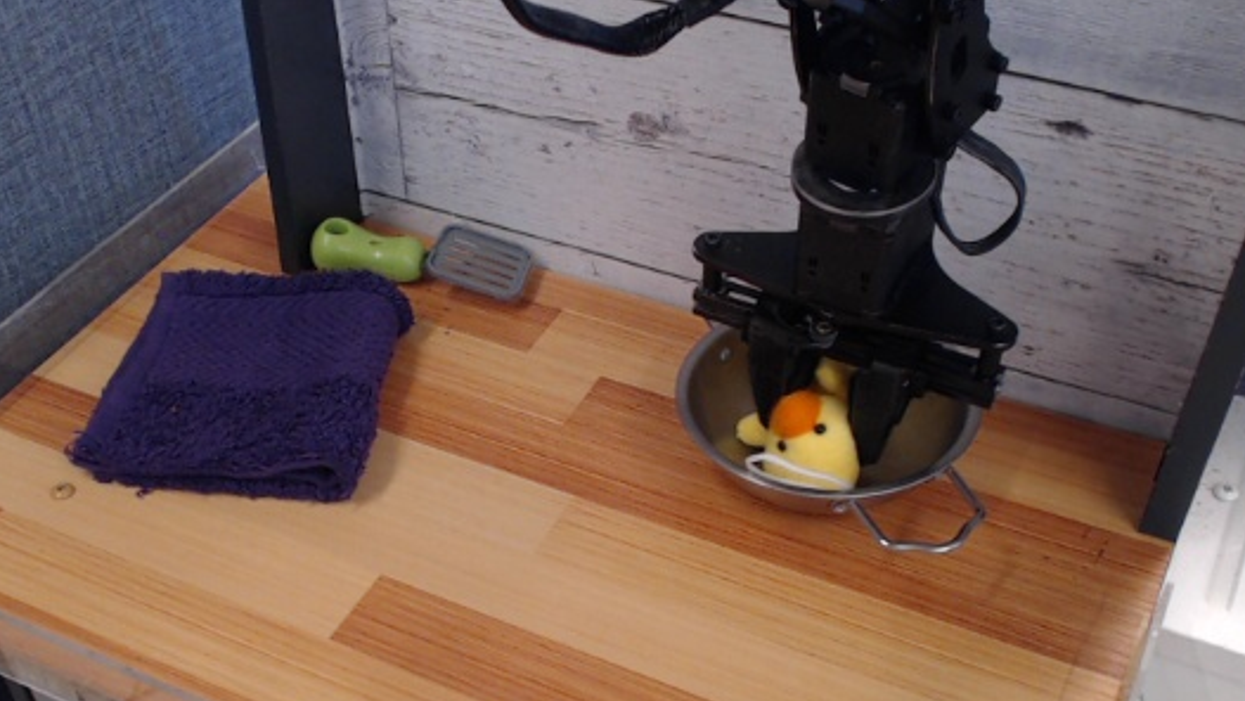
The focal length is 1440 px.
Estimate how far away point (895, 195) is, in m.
0.398
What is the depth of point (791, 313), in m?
0.462
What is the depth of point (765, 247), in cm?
45.5
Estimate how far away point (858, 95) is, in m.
0.377
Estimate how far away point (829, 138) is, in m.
0.393
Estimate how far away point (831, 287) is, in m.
0.431
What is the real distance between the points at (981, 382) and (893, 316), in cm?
3.4
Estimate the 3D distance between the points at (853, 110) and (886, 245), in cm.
4.4
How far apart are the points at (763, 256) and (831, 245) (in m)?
0.037
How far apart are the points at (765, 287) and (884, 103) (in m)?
0.086
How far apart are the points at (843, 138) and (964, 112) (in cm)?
3.3
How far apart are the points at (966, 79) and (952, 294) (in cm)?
7.8
